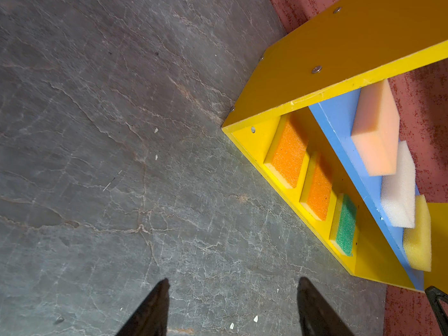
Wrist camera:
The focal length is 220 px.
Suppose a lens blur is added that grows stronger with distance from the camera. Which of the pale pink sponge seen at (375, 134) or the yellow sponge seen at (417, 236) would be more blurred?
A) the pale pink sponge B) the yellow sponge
B
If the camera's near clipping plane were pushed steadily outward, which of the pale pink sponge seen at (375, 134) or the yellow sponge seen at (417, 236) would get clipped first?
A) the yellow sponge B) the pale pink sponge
B
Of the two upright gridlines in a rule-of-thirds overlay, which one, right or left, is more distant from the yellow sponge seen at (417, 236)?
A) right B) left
B
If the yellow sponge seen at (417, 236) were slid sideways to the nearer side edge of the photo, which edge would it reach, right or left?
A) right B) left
A
